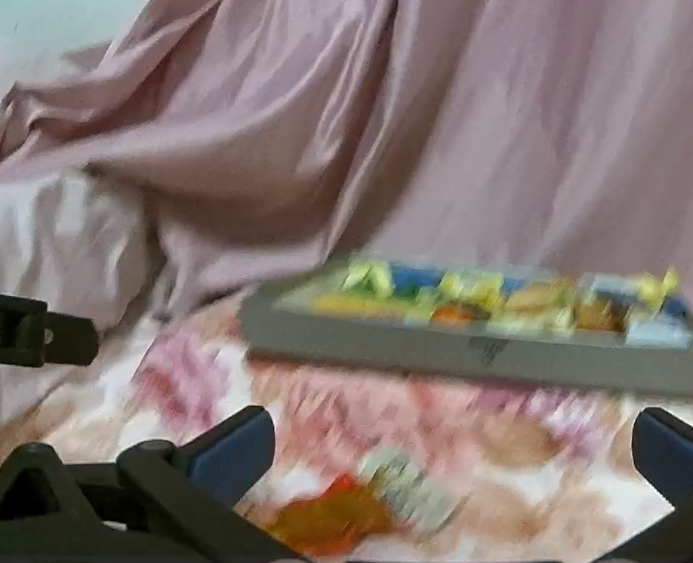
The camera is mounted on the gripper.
depth reading for point 363,447 (millimetres): 370
point 159,189 distance from point 567,115 (millimetres): 442
farther target (point 478,521, point 500,254): point 500,254
point 567,115 depth (millimetres): 576
